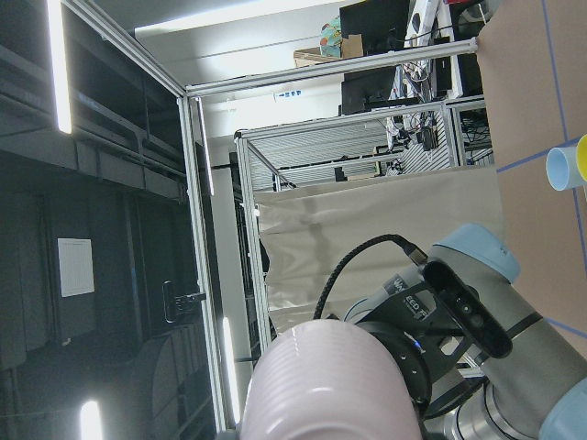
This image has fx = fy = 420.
I need to know: is the point at column 410, row 233 over 2.9 metres from the camera? Answer yes or no. Answer: no
Can you estimate how far the point at column 407, row 145 is from the point at column 266, row 277? Answer: 1.37 metres
What's the camera's distance to the point at column 311, row 345? Answer: 0.19 metres
Which is at less depth: the point at column 266, row 277 or the point at column 101, row 23? Answer: the point at column 101, row 23
Give the 3D distance separating the point at column 410, row 233 and the point at column 368, row 202. Answer: 0.22 metres
What's the camera depth reading for the point at column 368, row 202? Answer: 1.83 metres
Which is closer: the point at column 407, row 145, the point at column 430, row 87? Answer: the point at column 430, row 87
